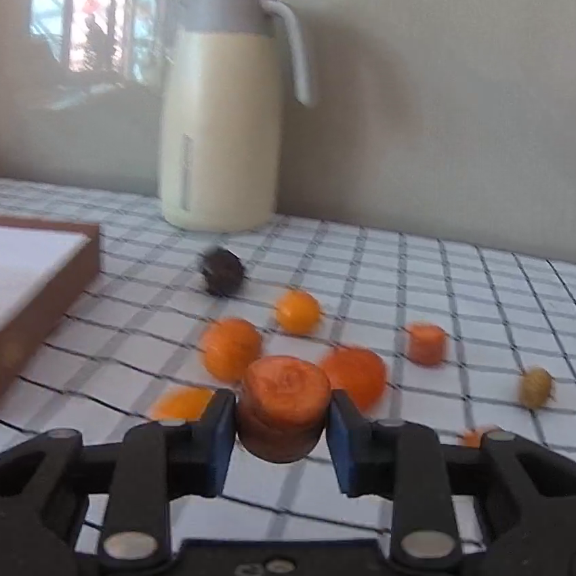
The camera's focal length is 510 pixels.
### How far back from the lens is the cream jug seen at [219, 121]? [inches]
Around 19.6 in.

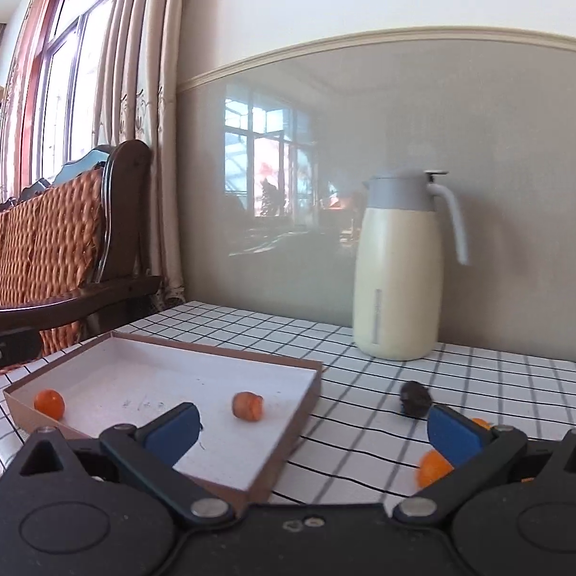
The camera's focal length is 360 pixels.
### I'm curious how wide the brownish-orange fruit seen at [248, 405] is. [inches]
Around 1.3 in.

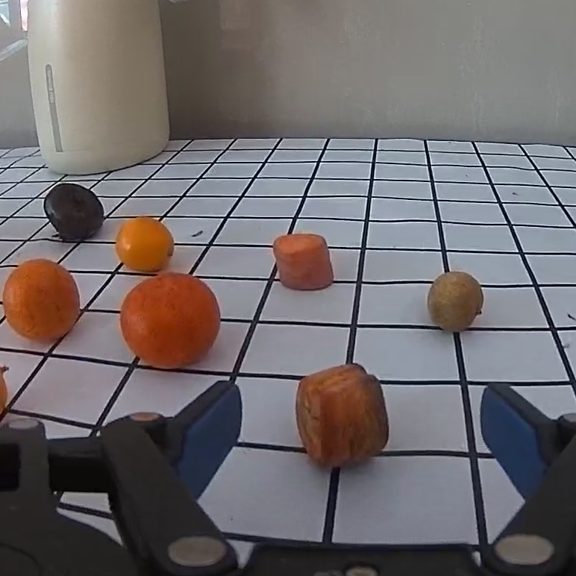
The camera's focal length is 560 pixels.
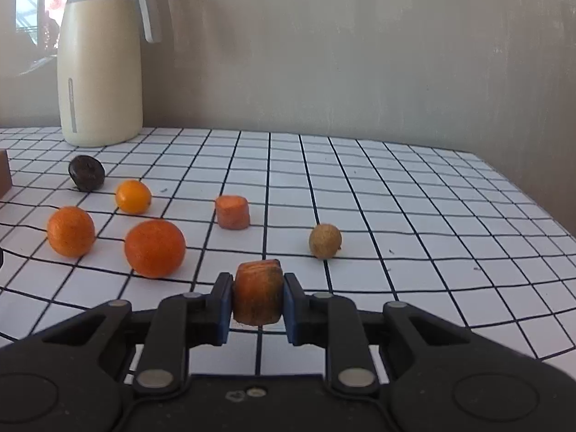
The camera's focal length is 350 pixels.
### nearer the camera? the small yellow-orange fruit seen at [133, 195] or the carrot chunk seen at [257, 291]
The carrot chunk.

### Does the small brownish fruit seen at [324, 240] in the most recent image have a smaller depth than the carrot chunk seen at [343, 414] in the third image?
No.

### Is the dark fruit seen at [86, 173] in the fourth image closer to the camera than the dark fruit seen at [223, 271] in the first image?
Yes.

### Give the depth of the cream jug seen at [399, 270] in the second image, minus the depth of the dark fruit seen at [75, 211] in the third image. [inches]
5.6 in.

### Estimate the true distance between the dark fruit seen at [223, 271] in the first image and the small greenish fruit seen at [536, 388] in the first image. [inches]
Around 9.8 in.

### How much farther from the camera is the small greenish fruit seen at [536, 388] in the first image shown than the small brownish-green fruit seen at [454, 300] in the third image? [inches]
1.8 in.

